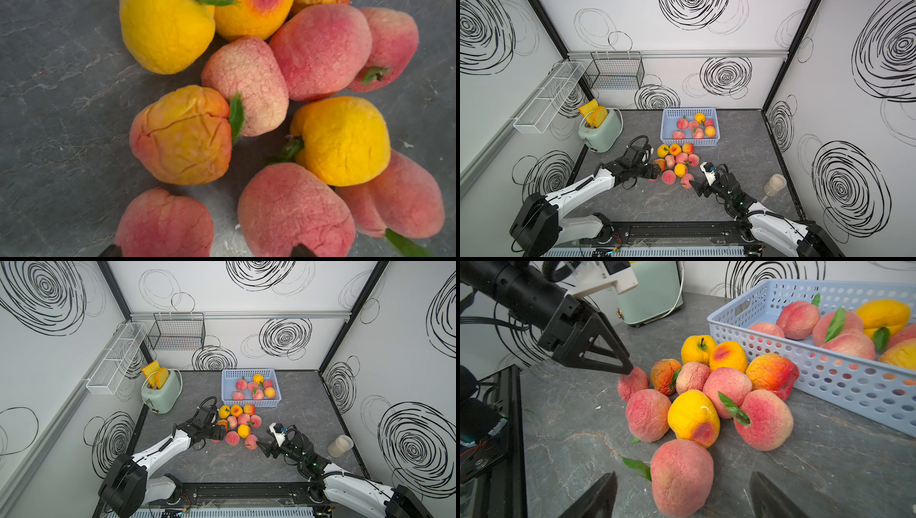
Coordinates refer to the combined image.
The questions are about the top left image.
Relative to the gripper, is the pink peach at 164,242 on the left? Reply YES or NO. YES.
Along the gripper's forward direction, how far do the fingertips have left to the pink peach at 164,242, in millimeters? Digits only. 14
